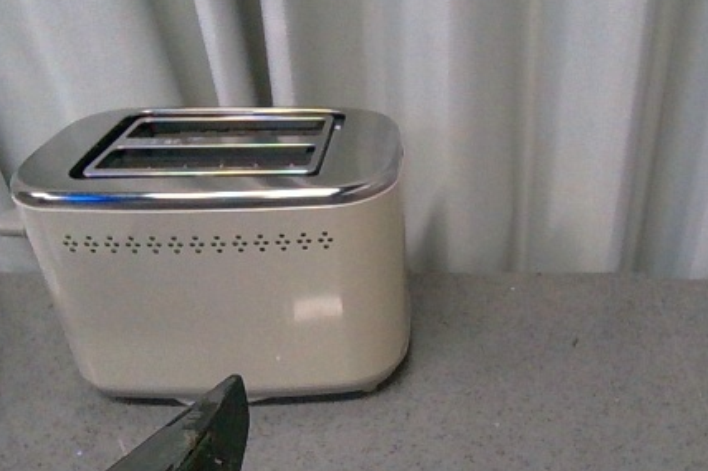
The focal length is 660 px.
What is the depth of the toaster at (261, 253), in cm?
42.9
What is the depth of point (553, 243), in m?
0.690
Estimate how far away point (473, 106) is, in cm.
59.3
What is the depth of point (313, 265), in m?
0.429
